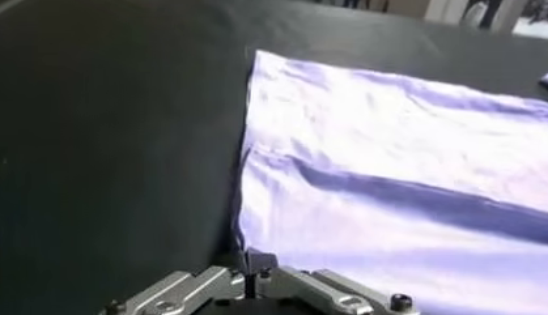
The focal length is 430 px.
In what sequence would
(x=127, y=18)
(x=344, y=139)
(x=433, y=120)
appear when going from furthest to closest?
(x=127, y=18) → (x=433, y=120) → (x=344, y=139)

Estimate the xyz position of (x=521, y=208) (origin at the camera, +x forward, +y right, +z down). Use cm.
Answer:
(30.7, 16.6, 3.4)

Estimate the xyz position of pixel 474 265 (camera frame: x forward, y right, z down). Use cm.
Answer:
(28.2, 12.4, 6.8)

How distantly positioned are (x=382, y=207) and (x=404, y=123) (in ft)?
0.402

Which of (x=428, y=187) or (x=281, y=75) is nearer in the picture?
(x=428, y=187)

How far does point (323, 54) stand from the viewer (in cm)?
49.9

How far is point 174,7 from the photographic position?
1.818 ft

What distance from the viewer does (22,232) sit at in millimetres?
226

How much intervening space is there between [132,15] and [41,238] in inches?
14.41

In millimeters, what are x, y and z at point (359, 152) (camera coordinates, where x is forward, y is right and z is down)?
(337, 64, -4)

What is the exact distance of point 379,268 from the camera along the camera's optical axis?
0.270 metres

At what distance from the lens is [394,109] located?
0.407m

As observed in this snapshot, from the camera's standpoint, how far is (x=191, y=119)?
1.140 feet

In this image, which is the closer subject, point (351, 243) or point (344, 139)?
point (351, 243)

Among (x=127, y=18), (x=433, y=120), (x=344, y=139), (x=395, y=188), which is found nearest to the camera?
(x=395, y=188)

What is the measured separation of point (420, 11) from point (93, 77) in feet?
4.052

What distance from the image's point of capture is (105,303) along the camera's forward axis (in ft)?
0.665

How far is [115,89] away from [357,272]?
0.824ft

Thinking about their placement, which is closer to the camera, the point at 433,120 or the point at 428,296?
the point at 428,296

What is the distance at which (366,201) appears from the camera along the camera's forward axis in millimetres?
293

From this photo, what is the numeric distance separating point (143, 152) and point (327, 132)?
14.8 cm

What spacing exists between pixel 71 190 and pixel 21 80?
0.521 feet

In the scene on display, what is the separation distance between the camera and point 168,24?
504 millimetres
